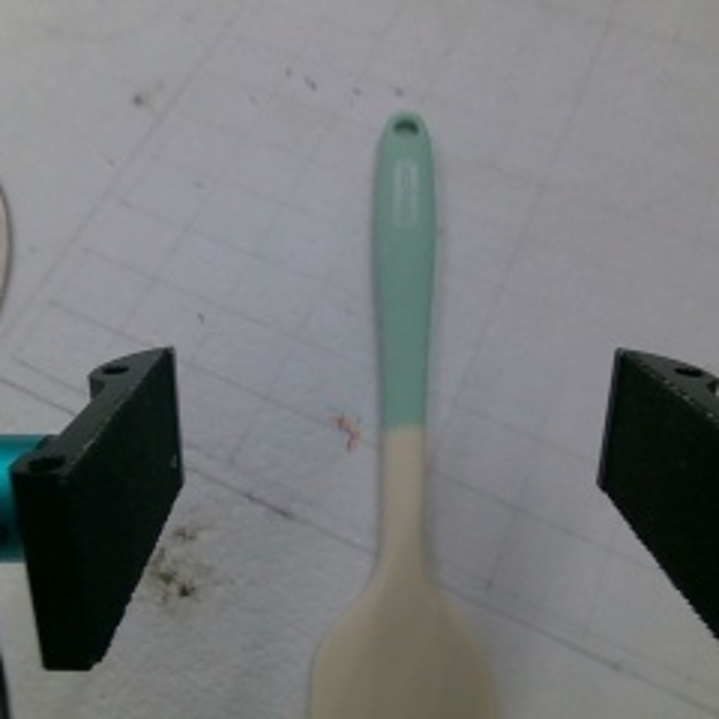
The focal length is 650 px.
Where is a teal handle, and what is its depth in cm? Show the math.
Location: (405, 169)
Edges: (375, 271), (432, 271)
Size in the image = 432 - 375 = 57 px
True size ≈ 1.7 cm
Distance from the camera = focal length · true size / size in the image = 650 · 1.7 / 57 = 19.4 cm
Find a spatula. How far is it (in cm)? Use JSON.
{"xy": [402, 666], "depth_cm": 14.8}
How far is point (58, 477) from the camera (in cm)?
6.7
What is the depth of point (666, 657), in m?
0.15
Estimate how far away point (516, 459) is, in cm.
16.9
